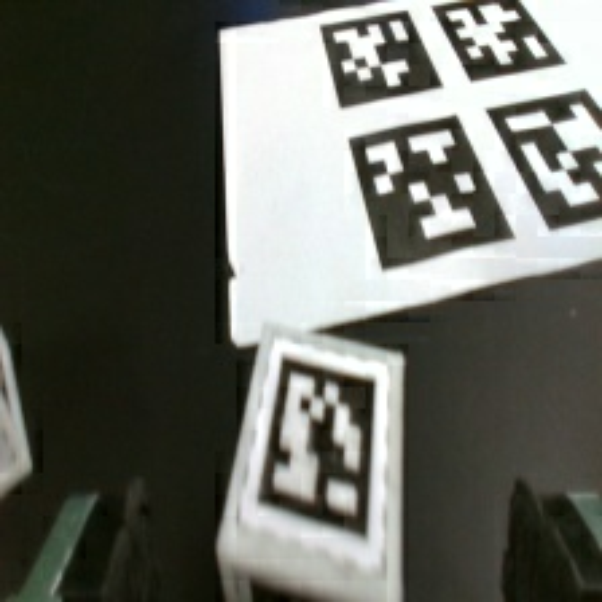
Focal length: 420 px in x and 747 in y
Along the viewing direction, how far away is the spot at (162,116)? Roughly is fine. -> I'd estimate 192 mm.
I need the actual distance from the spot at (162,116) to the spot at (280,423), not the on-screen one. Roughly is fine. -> The distance is about 146 mm.
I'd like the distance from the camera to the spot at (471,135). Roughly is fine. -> Approximately 177 mm.
